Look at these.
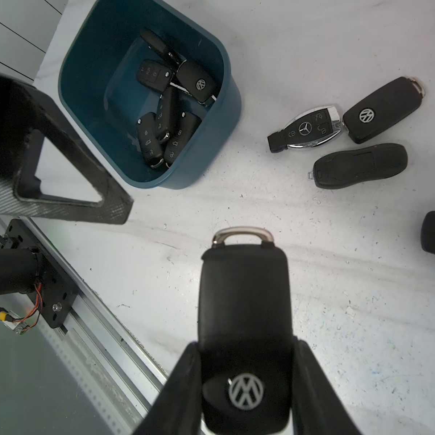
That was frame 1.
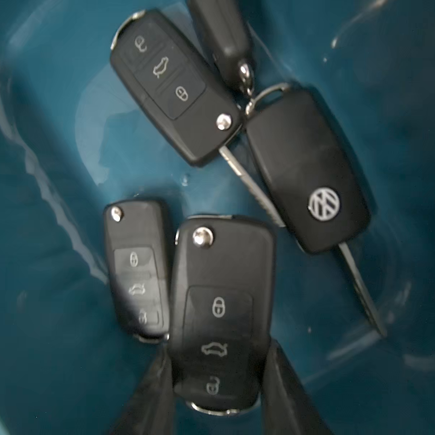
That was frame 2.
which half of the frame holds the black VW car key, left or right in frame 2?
Right.

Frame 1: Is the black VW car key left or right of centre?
Right.

